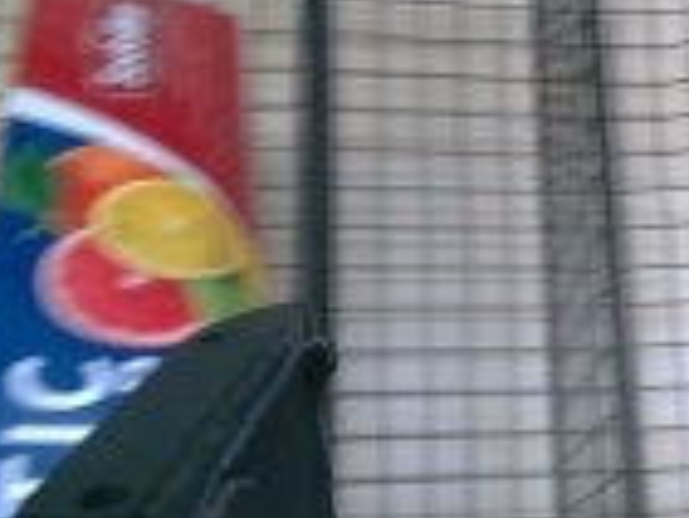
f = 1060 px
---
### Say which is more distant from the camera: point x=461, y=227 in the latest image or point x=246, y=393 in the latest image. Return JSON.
{"answer": "point x=461, y=227 in the latest image"}

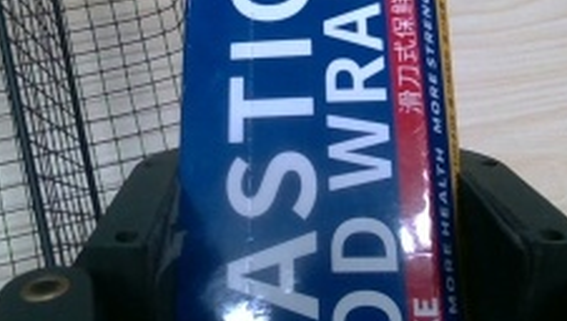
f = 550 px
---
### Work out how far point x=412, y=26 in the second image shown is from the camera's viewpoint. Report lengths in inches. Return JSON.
{"answer_in": 3.5}

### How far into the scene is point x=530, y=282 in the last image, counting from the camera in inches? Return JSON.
{"answer_in": 2.8}

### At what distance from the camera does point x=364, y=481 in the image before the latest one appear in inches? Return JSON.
{"answer_in": 13.3}

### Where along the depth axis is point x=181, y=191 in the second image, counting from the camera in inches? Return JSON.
{"answer_in": 3.4}

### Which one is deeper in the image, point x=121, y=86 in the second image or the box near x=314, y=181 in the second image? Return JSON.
{"answer": "point x=121, y=86 in the second image"}

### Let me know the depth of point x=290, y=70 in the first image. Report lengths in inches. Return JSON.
{"answer_in": 15.0}

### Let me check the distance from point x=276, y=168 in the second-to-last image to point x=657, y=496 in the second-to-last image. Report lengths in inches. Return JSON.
{"answer_in": 6.6}

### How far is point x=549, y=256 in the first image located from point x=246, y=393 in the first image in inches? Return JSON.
{"answer_in": 11.3}

